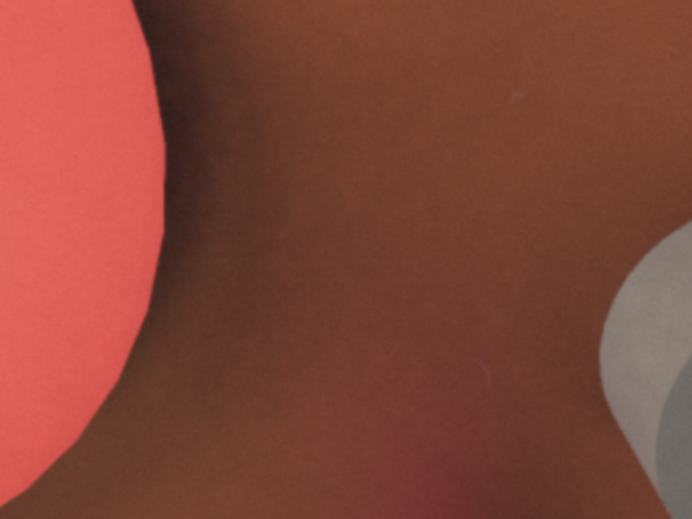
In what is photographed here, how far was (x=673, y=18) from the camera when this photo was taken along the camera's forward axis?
14.2cm

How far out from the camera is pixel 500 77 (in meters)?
0.145

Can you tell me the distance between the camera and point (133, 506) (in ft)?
0.567

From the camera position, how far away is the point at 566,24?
5.59 inches

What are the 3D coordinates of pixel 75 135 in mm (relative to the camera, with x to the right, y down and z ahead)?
(-40, -19, 135)

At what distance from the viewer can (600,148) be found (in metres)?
0.149

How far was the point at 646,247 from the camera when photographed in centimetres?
15.5

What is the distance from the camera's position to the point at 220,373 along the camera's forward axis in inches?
6.42

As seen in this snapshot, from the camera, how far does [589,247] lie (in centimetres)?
15.5

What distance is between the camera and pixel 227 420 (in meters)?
0.166
